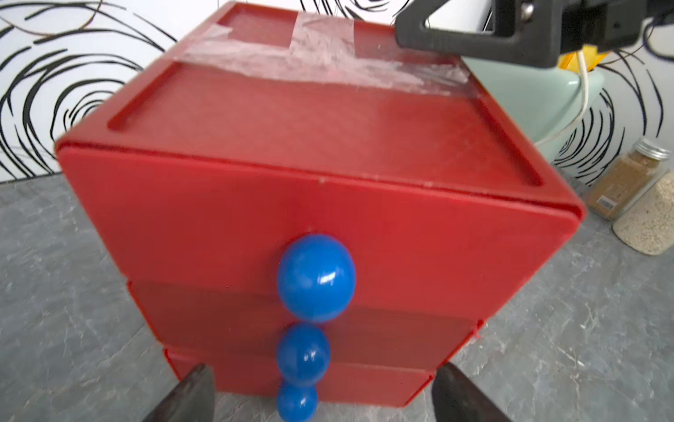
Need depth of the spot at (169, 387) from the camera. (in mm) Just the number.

245

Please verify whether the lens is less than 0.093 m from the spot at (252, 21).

no

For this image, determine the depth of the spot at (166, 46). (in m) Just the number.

0.411

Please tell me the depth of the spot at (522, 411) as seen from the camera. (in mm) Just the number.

281

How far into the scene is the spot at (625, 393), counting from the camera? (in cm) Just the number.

30.9

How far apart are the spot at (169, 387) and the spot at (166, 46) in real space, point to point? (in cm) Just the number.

40.6

